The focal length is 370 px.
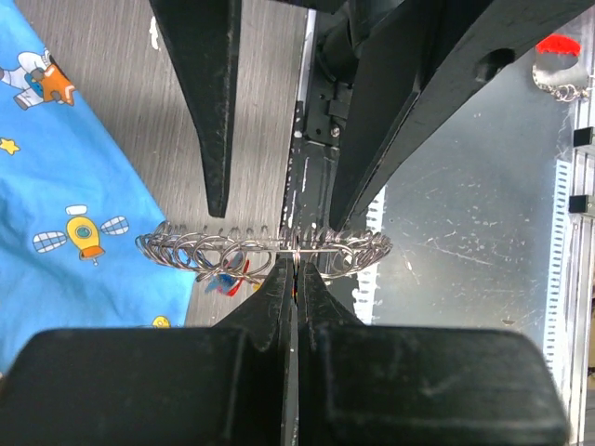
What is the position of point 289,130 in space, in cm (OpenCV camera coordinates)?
(-0.9, -10.3, 39.9)

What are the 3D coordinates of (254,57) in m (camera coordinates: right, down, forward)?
(-0.046, -0.177, 0.383)

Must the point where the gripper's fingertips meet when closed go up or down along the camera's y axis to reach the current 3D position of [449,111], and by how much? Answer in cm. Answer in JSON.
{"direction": "up", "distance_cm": 4.8}

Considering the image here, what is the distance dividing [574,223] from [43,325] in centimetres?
75.3

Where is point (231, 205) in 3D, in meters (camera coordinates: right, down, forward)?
(-0.067, -0.019, 0.372)

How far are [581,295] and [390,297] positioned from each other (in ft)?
1.347

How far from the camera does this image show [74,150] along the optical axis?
1.003 ft

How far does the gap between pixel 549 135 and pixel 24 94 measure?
0.697m

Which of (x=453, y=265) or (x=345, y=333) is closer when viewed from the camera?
(x=345, y=333)

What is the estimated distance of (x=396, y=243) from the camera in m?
0.454

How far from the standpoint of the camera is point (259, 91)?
385mm

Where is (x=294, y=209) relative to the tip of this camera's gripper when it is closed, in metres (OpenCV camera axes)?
(-0.002, -0.033, 0.250)

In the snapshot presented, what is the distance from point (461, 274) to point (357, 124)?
43.4cm

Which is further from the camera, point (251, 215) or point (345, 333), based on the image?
point (251, 215)

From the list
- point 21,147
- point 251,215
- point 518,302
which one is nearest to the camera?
point 21,147

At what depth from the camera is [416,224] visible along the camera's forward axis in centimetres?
46.8

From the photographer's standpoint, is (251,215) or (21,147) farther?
(251,215)

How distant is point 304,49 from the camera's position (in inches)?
16.06

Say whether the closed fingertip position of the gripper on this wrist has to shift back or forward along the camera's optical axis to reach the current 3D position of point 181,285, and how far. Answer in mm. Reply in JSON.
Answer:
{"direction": "forward", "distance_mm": 185}

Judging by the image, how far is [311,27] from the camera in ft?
1.350

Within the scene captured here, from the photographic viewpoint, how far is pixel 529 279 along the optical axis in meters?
0.561

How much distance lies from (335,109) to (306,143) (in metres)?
0.051

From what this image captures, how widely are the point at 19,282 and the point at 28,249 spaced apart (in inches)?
1.32

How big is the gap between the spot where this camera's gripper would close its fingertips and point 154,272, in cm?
21.7

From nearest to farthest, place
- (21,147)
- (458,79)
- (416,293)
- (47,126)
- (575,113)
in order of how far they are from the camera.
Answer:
(458,79), (21,147), (47,126), (416,293), (575,113)

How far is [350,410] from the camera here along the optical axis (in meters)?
0.030

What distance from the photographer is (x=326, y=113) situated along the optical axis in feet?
1.341
